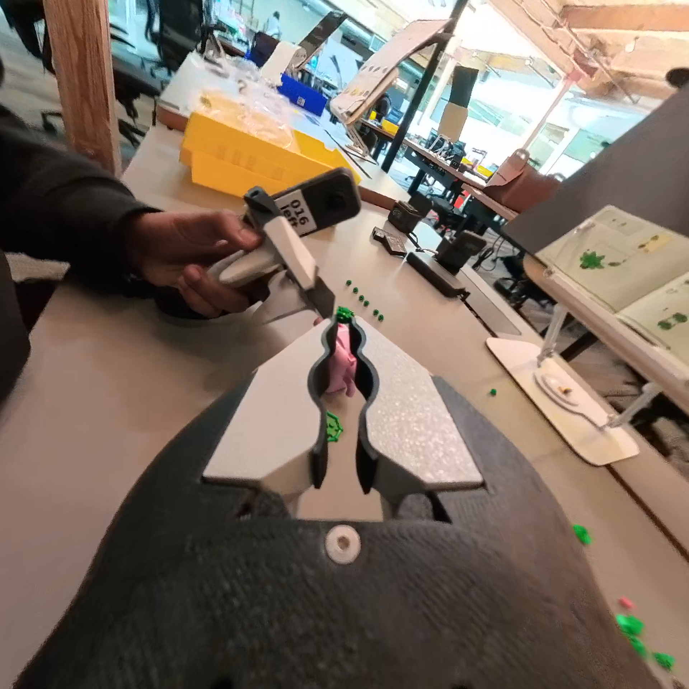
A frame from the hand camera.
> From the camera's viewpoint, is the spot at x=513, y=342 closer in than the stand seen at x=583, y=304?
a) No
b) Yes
a
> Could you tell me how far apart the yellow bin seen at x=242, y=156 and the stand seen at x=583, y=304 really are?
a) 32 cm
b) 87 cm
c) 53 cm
c
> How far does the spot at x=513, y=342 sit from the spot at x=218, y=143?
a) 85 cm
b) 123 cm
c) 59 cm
c
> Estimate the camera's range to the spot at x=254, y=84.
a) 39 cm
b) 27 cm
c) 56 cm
c
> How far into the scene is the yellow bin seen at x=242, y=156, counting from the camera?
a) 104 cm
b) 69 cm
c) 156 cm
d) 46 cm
d
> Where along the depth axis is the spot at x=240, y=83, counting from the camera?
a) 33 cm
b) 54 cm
b
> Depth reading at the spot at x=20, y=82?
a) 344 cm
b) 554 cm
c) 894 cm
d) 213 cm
d
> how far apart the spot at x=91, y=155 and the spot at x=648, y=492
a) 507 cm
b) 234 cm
b
